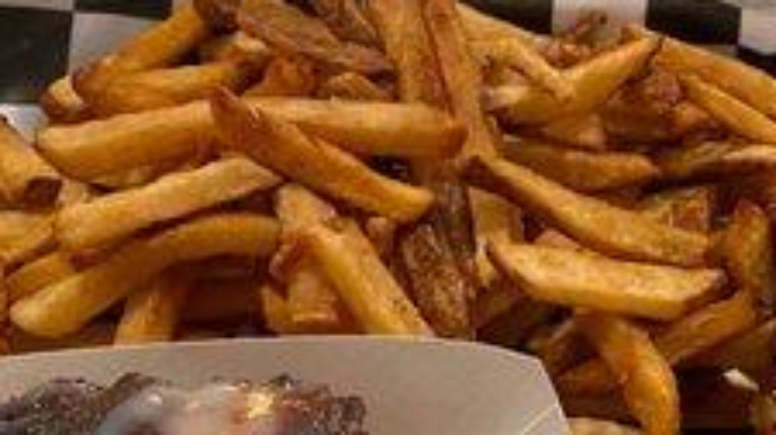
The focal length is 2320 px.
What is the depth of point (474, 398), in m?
0.513
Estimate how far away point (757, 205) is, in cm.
54.8
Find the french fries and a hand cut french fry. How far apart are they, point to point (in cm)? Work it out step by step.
French fries: pixel (391, 205), depth ≈ 52.6 cm
Hand cut french fry: pixel (143, 267), depth ≈ 52.5 cm
Offset across the image ≈ 5.8 cm
Depth offset = 52.6 − 52.5 = 0.1 cm
Distance = √(offset across the image² + depth offset²) = √(5.8² + 0.1²) = 5.8 cm
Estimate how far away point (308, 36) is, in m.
0.556
